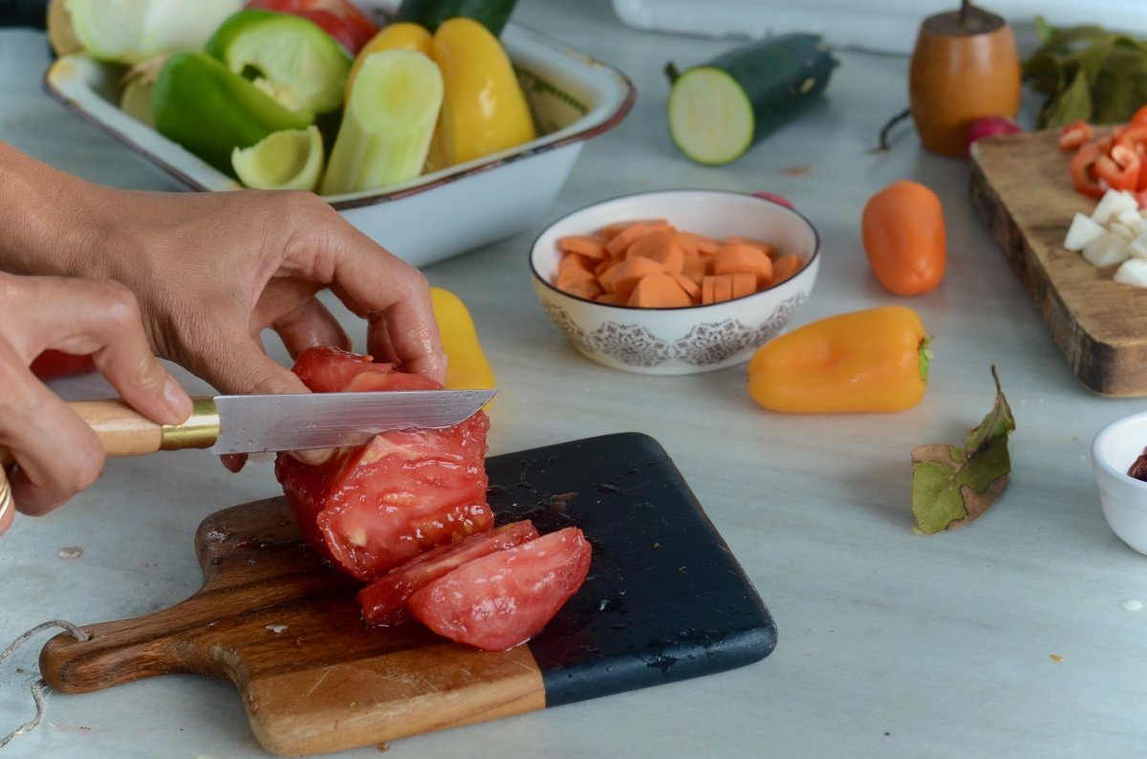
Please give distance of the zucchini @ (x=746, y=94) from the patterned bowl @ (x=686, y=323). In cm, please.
Approx. 28.6 centimetres

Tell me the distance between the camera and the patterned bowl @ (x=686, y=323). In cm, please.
Approx. 93.1 centimetres

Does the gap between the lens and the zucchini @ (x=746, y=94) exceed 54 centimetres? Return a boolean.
True

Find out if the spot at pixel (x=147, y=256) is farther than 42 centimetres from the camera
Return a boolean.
True

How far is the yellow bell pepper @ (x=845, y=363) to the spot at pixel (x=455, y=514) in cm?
Approx. 20.5 centimetres

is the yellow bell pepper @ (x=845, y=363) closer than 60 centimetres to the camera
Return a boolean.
False

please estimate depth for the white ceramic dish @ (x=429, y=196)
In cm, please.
Approx. 101.8 centimetres

